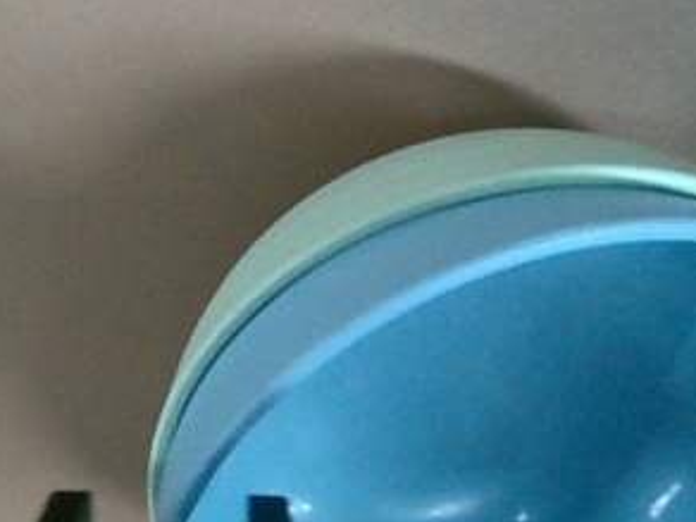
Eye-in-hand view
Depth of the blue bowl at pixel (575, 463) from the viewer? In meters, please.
approximately 0.221 meters

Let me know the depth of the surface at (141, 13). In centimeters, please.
approximately 17.1 centimeters

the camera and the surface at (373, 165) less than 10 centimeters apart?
no

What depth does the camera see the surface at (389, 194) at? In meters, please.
approximately 0.150 meters

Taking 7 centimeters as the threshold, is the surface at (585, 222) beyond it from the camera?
yes

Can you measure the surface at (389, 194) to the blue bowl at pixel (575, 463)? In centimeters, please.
approximately 10.1 centimeters

